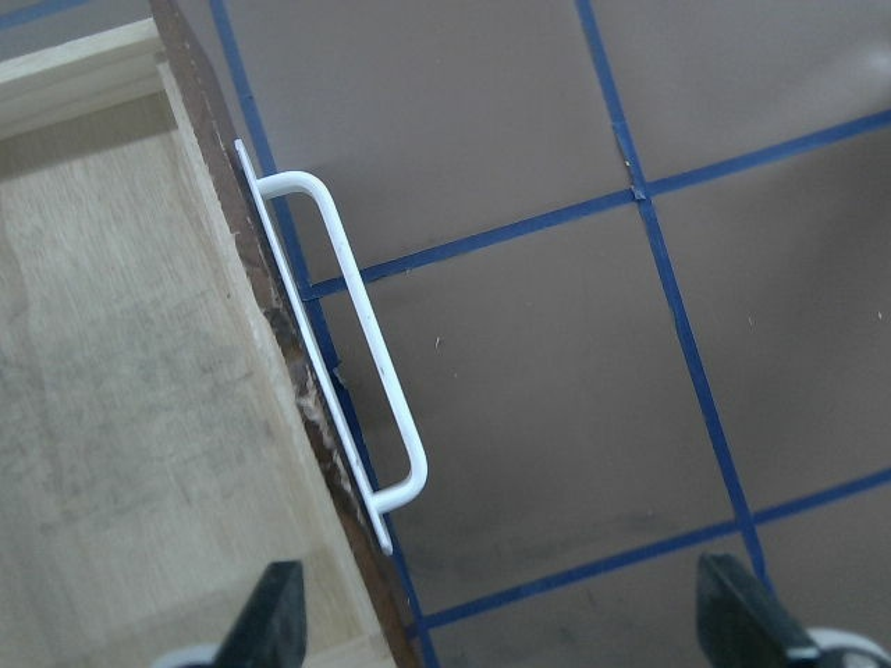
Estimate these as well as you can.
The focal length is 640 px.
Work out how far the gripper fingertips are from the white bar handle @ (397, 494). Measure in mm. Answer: The separation between the fingertips and the white bar handle measures 146 millimeters.
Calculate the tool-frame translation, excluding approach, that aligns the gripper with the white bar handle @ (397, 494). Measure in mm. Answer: To center the white bar handle @ (397, 494) on the tool axis, the gripper moves 36 millimeters to the left and 29 millimeters down.
